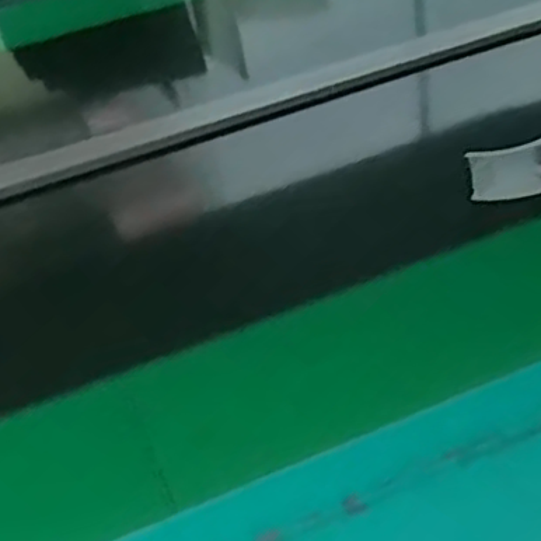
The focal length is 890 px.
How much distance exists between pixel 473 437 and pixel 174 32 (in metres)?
0.859

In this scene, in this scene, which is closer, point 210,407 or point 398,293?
point 210,407

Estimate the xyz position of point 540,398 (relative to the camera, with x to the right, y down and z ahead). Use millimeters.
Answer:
(163, 78, 527)

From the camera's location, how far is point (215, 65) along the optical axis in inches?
47.36

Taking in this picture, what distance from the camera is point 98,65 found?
1209 mm

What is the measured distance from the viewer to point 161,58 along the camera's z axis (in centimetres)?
124.9

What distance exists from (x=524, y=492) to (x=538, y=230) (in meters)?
0.352

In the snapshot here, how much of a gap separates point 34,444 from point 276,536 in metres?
0.153

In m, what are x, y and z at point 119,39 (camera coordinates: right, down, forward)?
(-0.198, -0.303, 1.200)

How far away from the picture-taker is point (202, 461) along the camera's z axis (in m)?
0.594

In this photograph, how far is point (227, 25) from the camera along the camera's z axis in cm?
112.0

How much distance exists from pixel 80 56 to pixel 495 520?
35.79 inches

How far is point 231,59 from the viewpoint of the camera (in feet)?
3.806

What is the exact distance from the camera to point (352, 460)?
522 millimetres

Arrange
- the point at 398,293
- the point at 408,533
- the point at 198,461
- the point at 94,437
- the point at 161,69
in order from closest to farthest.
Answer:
1. the point at 408,533
2. the point at 94,437
3. the point at 198,461
4. the point at 398,293
5. the point at 161,69

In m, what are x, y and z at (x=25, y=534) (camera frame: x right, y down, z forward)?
(-0.140, 0.151, 0.508)

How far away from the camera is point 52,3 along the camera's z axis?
1.146 m

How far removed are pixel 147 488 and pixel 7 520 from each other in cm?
8.3

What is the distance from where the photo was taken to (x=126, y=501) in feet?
1.740

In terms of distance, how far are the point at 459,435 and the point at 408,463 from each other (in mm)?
36

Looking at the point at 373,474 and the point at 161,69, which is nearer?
the point at 373,474

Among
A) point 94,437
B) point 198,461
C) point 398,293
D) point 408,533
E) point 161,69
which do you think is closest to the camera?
point 408,533

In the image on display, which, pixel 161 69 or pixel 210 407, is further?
pixel 161 69
